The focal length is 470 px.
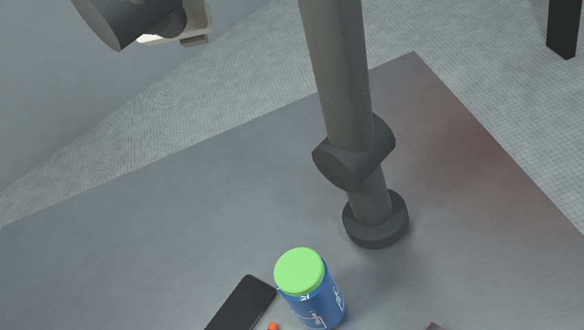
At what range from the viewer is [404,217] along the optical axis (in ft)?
2.481

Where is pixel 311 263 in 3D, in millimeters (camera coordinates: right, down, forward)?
(27, 135, 639)

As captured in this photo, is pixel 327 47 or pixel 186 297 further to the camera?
pixel 186 297

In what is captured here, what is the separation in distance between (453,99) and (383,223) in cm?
34.7

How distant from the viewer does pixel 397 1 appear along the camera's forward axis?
8.510ft

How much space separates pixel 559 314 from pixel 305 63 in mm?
2010

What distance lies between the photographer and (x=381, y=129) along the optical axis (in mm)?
650

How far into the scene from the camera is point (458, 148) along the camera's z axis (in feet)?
2.816

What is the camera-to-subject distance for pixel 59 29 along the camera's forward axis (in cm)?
239.8

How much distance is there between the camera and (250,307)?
2.504 feet

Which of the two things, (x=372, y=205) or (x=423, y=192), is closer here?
(x=372, y=205)

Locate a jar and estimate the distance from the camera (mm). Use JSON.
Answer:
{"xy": [309, 289], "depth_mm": 619}

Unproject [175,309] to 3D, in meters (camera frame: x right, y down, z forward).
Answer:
(-0.204, 0.253, 0.817)

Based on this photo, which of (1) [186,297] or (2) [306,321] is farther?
(1) [186,297]

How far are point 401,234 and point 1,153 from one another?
8.009 ft

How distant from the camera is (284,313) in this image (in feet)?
2.450

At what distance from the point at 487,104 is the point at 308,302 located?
1513 mm

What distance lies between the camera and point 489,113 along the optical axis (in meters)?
1.834
